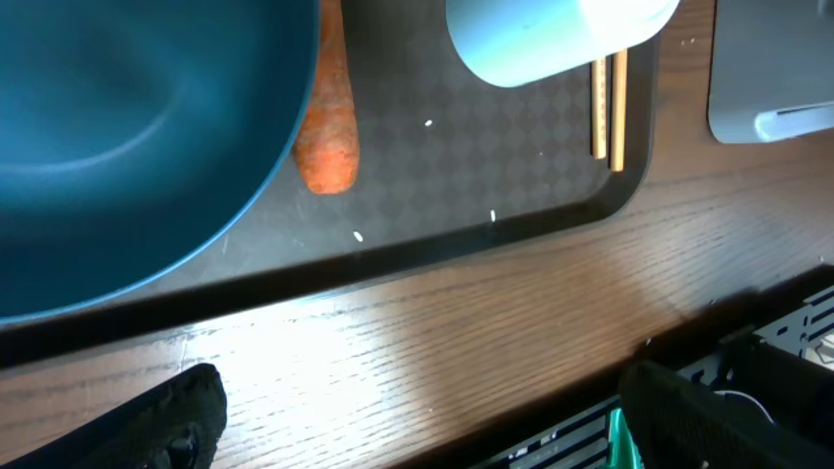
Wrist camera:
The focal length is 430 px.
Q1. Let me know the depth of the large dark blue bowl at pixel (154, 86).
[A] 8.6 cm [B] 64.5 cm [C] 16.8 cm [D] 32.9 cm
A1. [C]

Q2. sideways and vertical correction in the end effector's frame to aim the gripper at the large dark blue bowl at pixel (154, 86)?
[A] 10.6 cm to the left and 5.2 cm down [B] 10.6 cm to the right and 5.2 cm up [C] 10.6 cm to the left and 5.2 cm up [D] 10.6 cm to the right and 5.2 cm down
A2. [C]

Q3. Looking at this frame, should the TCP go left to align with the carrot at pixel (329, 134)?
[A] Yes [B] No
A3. [A]

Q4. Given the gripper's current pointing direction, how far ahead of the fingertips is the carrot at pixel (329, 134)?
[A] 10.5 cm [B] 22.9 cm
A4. [A]

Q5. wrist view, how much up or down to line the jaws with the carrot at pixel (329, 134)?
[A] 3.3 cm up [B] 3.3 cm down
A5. [A]

